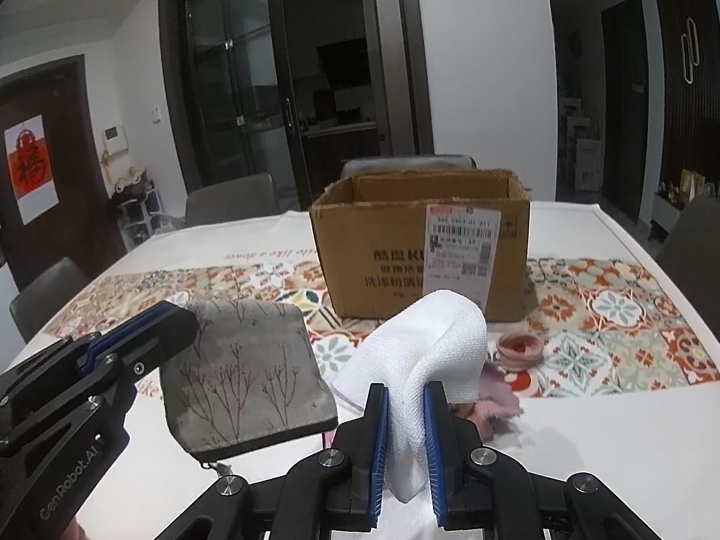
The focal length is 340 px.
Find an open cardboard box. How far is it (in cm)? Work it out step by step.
Pixel: (416, 261)
Edge pixels: (314, 237), (527, 239)
Size in pixels = √((527 − 314)² + (239 − 237)²) = 213 px
Actual size ≈ 22.5 cm
Distance from the camera = focal length × actual size / size in pixels = 340 × 22.5 / 213 = 35.9 cm
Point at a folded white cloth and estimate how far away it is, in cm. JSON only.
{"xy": [432, 348], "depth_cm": 12.5}
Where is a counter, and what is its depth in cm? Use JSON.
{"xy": [591, 447], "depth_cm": 23.4}
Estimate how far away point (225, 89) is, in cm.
144.2
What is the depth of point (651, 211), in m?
2.058
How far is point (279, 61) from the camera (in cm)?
132.5
